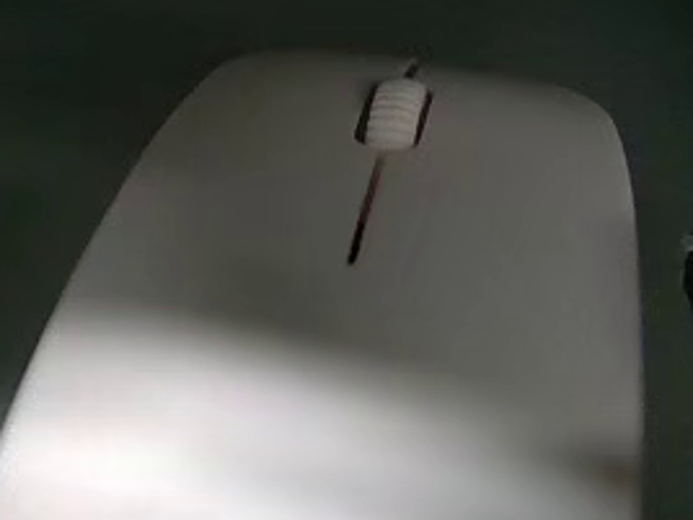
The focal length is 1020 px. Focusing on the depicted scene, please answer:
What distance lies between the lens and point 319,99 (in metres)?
0.124

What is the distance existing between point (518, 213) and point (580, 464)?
31mm

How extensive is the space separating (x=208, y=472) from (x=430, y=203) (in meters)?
0.039

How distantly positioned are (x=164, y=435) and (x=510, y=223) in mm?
43

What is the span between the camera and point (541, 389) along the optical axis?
9.5 centimetres

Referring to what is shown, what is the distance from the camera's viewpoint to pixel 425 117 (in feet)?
0.399

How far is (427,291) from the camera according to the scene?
0.102m

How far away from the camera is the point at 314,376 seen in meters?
0.094

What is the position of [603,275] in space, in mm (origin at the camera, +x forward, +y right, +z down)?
(107, 26, 1)

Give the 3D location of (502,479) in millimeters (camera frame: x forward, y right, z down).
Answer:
(88, 12, 18)

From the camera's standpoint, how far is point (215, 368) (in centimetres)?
9.5

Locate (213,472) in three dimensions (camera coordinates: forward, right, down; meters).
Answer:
(0.088, -0.011, 0.018)

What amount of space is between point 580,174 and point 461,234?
19 mm

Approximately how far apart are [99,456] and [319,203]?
0.036 m

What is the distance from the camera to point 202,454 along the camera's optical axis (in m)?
0.089

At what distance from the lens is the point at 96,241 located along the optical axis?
0.359 feet

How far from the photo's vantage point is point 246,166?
0.379ft
